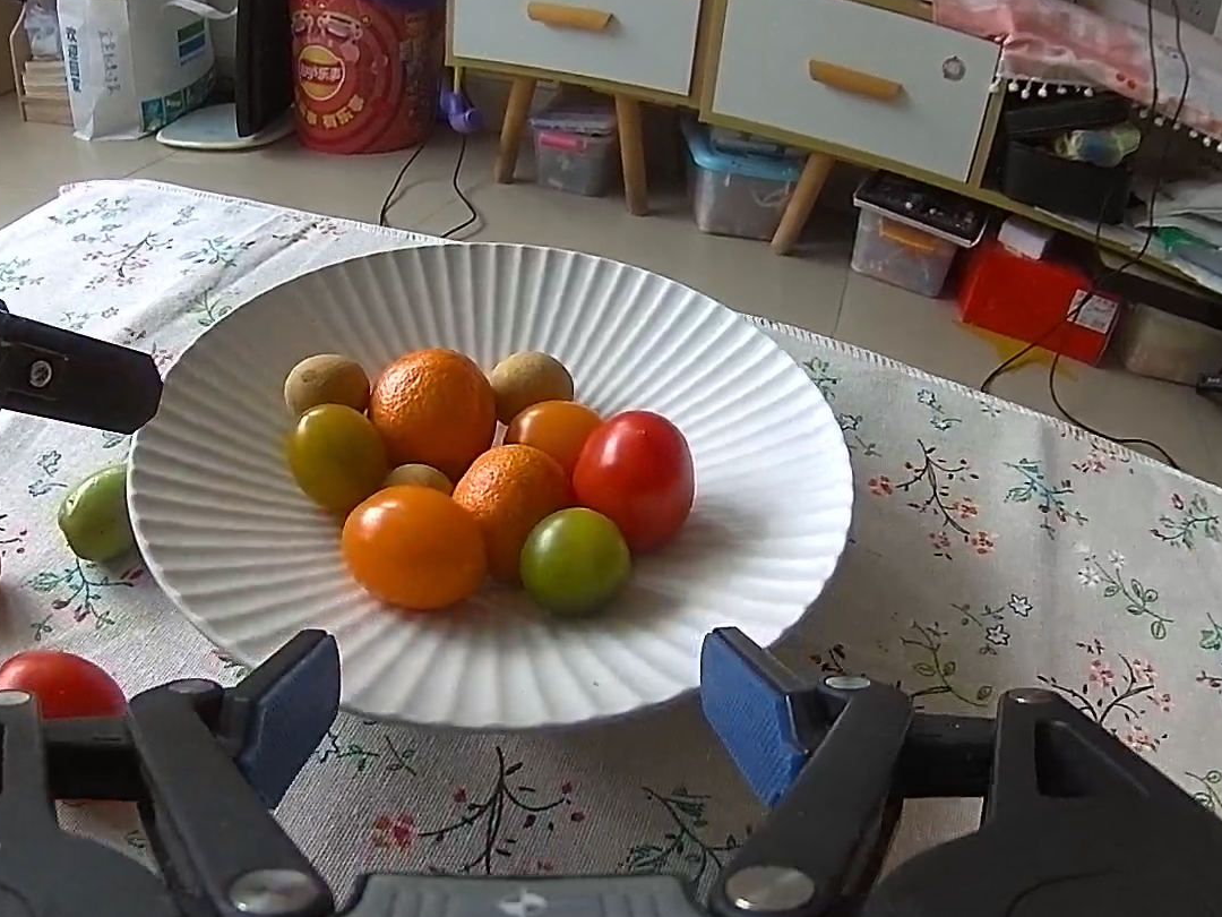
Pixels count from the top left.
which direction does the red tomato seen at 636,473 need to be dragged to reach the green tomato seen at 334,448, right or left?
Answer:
Left.
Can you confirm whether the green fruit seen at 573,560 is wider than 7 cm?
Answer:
No.
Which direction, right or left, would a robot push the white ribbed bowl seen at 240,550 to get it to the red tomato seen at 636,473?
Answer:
Right.
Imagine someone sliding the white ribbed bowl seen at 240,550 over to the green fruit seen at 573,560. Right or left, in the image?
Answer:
Right.
